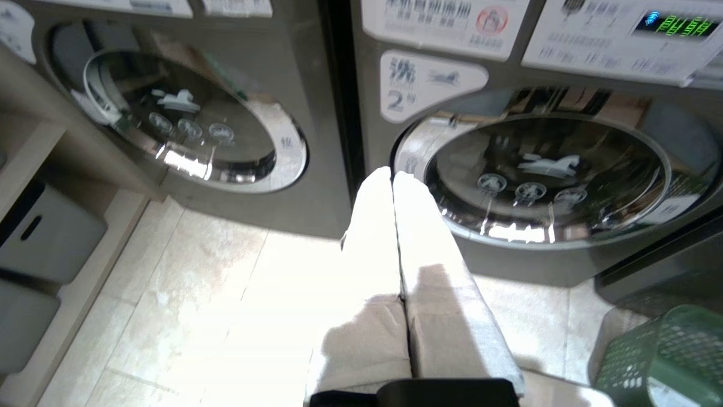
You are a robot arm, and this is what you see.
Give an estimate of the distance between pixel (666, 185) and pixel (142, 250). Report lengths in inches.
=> Best guess: 57.4 inches.
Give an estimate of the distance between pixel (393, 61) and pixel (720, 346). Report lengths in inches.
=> Best guess: 41.4 inches.
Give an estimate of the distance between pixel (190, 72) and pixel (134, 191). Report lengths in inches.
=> Best guess: 34.3 inches.
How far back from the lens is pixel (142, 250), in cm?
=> 134.9 centimeters or so.
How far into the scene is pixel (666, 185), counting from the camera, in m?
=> It's about 0.661 meters away.
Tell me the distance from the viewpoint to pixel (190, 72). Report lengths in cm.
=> About 69.9 centimeters.
